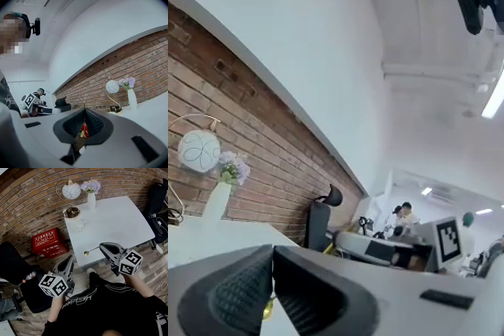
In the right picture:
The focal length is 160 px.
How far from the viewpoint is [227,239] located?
535mm

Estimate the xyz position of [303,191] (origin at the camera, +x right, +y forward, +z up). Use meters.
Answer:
(-0.252, 1.297, -0.184)

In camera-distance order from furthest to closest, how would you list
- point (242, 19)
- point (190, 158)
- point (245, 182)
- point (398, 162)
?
1. point (398, 162)
2. point (245, 182)
3. point (242, 19)
4. point (190, 158)

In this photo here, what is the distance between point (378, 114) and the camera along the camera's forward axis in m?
2.261

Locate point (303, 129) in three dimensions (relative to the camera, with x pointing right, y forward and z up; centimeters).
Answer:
(-20.8, 107.2, 25.6)

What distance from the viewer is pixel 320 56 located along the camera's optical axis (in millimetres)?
821

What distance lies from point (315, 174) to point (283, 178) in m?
0.404

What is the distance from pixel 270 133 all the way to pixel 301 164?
1.312 feet

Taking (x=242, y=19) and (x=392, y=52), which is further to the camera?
(x=392, y=52)

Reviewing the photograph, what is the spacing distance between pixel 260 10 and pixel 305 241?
1405mm

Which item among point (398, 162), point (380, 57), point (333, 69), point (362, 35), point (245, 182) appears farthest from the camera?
point (398, 162)

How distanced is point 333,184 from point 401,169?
2.009 metres

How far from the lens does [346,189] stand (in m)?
2.346

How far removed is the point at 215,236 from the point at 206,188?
215 millimetres

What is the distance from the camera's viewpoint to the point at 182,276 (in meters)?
0.043

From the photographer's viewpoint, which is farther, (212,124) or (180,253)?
(212,124)

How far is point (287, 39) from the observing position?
0.582m

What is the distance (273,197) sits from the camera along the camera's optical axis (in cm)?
98.6

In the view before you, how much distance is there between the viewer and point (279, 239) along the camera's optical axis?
0.851m

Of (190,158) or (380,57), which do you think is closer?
(190,158)

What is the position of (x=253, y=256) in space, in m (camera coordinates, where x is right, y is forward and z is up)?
(-0.043, 0.080, -0.052)

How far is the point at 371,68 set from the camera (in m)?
1.662

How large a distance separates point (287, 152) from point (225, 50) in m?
0.664
